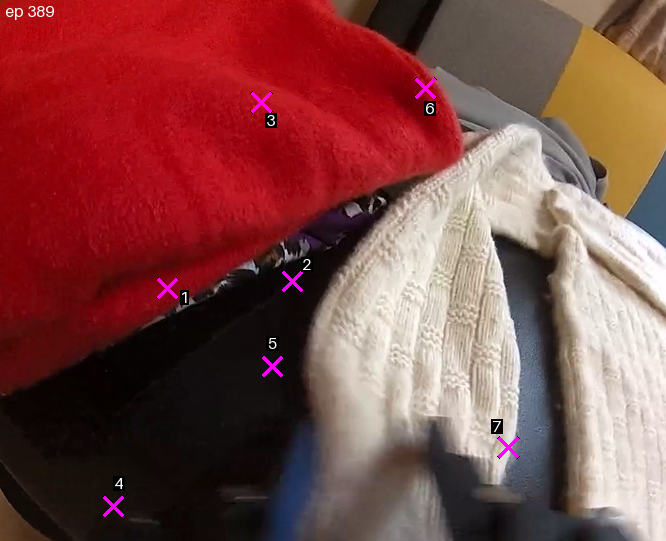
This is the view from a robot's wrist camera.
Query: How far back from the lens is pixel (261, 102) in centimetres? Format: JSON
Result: {"value_cm": 9.1}
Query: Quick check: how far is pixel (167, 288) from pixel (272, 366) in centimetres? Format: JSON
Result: {"value_cm": 6.7}
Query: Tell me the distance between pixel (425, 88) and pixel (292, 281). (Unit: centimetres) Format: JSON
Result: {"value_cm": 10.5}
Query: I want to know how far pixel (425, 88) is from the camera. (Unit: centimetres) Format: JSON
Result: {"value_cm": 12.0}
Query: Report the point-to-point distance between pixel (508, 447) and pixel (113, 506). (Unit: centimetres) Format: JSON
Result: {"value_cm": 14.9}
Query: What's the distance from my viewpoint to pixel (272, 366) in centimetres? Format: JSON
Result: {"value_cm": 14.1}
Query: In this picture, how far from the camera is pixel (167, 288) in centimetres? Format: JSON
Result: {"value_cm": 8.7}
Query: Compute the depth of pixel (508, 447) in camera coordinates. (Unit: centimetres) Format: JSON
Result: {"value_cm": 11.6}
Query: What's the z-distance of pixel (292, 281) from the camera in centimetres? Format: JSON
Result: {"value_cm": 17.2}
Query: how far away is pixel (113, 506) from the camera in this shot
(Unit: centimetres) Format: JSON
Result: {"value_cm": 8.6}
